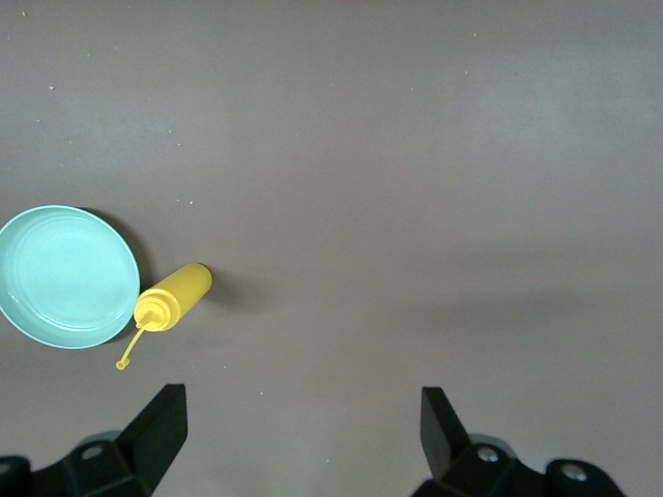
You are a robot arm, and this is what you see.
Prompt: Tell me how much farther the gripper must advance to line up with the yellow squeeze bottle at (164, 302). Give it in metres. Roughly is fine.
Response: 0.25 metres

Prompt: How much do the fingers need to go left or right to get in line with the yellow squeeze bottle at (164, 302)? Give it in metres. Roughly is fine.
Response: 0.16 metres left

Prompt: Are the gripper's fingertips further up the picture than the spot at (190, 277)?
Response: no

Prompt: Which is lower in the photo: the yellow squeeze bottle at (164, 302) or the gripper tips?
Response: the gripper tips

